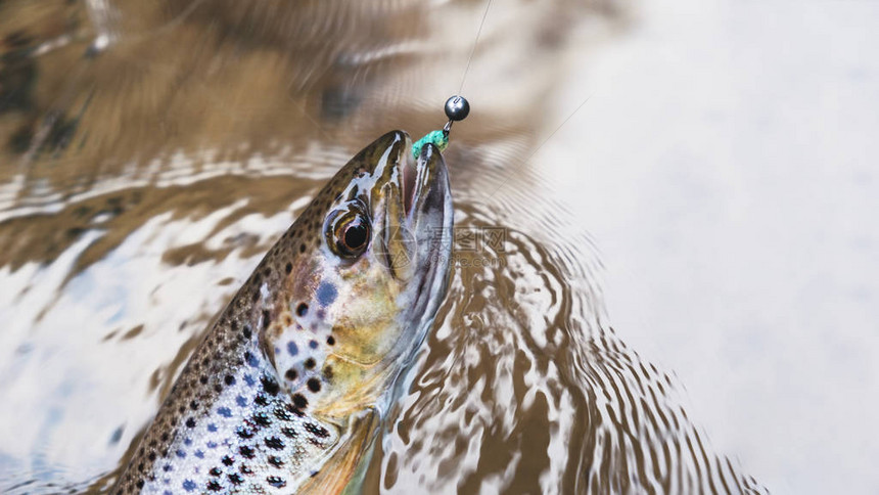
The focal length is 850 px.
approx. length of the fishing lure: 17 mm.
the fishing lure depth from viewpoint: 193 mm.
